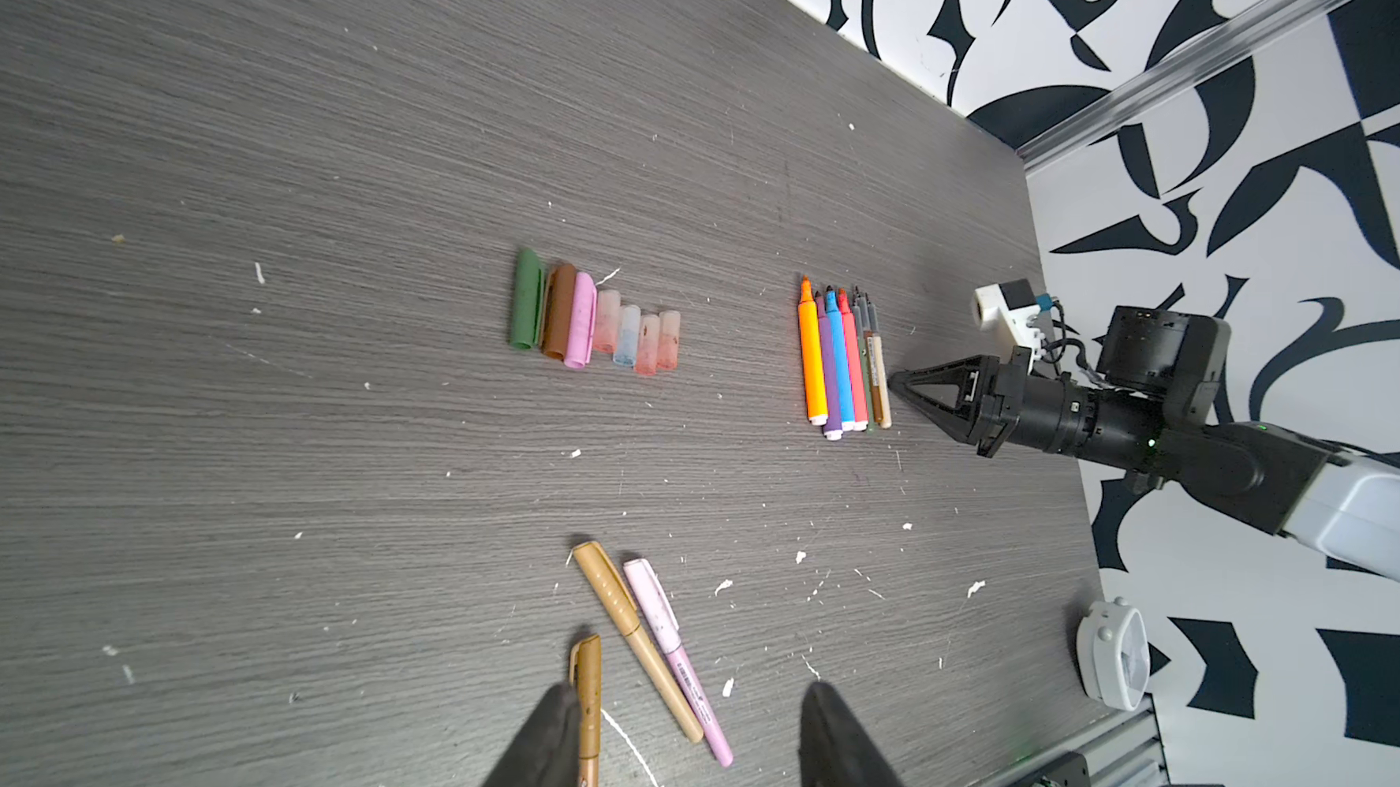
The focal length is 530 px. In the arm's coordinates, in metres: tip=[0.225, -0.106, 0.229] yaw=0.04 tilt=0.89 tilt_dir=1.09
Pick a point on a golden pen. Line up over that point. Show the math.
Golden pen: at (601, 572)
Where the gripper would land: (458, 629)
Error right in the image ≈ 0.074 m
Error up in the image ≈ 0.027 m
Image right, in the arm's axes = (cos(yaw), sin(yaw)) = (cos(0.04), sin(0.04)) = (0.999, 0.040)
Image up, in the arm's axes = (-sin(yaw), cos(yaw)) = (-0.040, 0.999)
Move = error right * image right + error up * image up = 0.074 * (0.999, 0.040) + 0.027 * (-0.040, 0.999) = (0.073, 0.030) m
Target = tip + move = (0.225, -0.106) + (0.073, 0.030) = (0.298, -0.076) m
Length of the move = sqrt(0.073^2 + 0.030^2) = 0.079 m
Lined up already (within 0.02 m)? 0.079 >= 0.02, so no
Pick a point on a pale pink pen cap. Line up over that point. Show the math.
Pale pink pen cap: at (585, 296)
Where the gripper would land: (458, 629)
Error right in the image ≈ 0.053 m
Error up in the image ≈ 0.185 m
Image right, in the arm's axes = (cos(yaw), sin(yaw)) = (cos(0.04), sin(0.04)) = (0.999, 0.040)
Image up, in the arm's axes = (-sin(yaw), cos(yaw)) = (-0.040, 0.999)
Move = error right * image right + error up * image up = 0.053 * (0.999, 0.040) + 0.185 * (-0.040, 0.999) = (0.046, 0.187) m
Target = tip + move = (0.225, -0.106) + (0.046, 0.187) = (0.271, 0.081) m
Length of the move = sqrt(0.046^2 + 0.187^2) = 0.193 m
Lined up already (within 0.02 m)? 0.193 >= 0.02, so no
